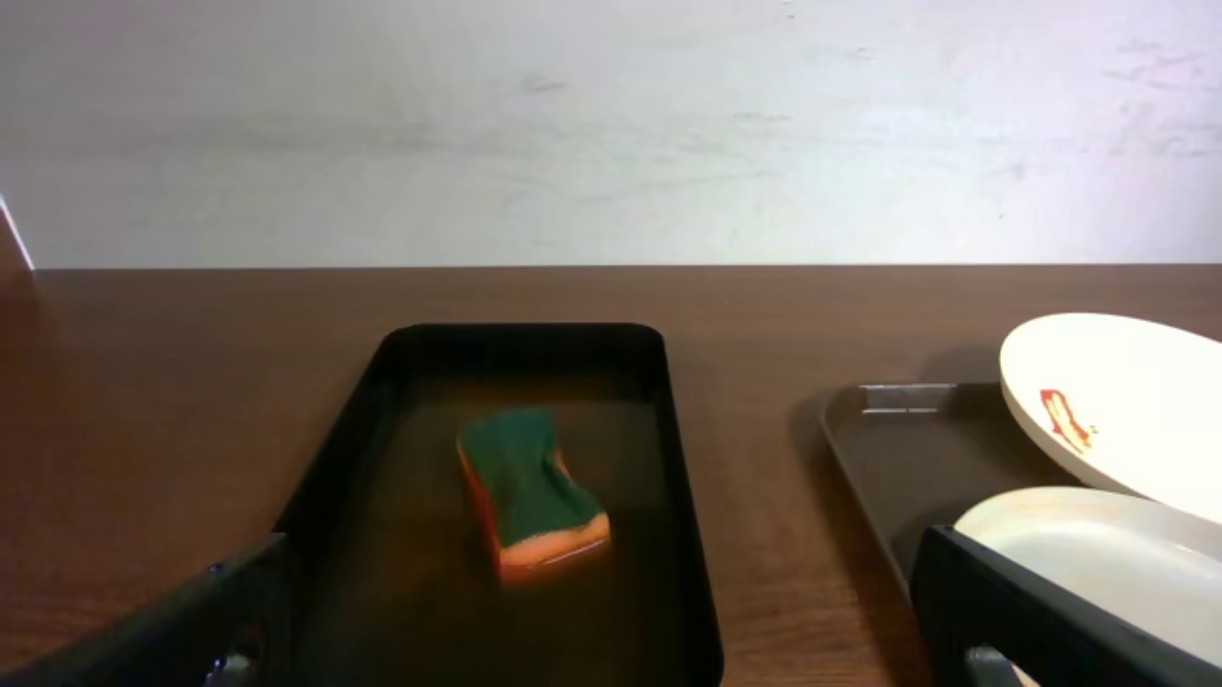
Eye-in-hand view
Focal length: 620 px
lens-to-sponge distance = 30 cm
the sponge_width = 5 cm
